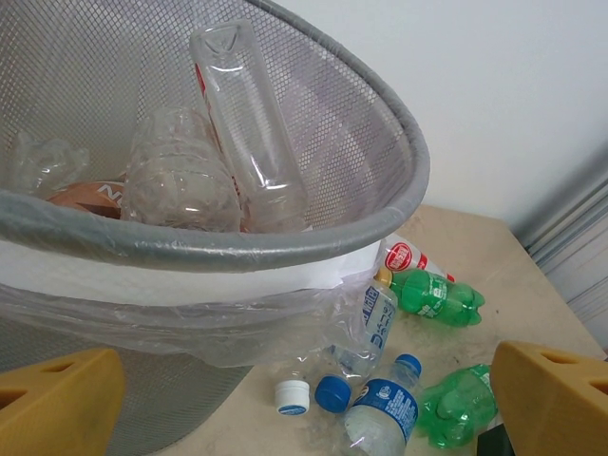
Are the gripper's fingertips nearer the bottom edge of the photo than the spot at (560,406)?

No.

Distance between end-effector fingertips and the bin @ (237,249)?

1.3 inches.

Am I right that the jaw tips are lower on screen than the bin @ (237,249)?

Yes.

